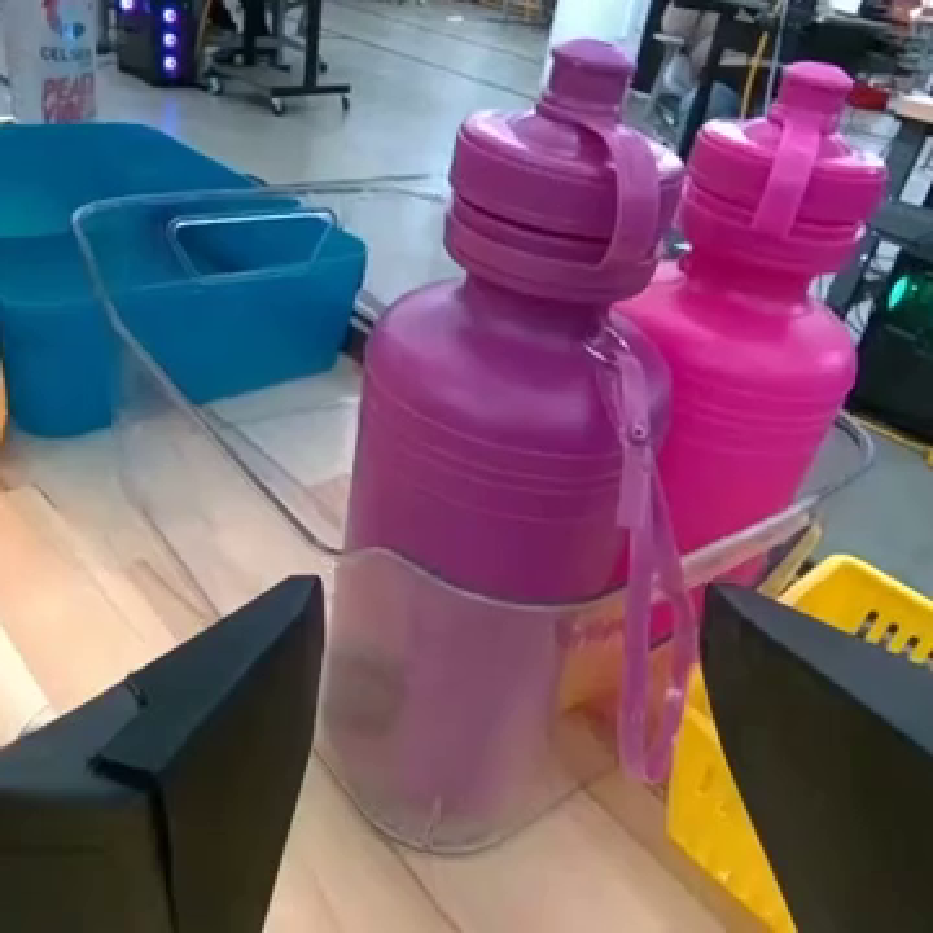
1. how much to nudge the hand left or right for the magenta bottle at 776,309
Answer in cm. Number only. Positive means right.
7.7
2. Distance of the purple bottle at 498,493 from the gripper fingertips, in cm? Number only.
7.2
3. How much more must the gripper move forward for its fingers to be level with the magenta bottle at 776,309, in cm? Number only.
12.4
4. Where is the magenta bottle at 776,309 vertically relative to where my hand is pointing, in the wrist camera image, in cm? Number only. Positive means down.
-1.8
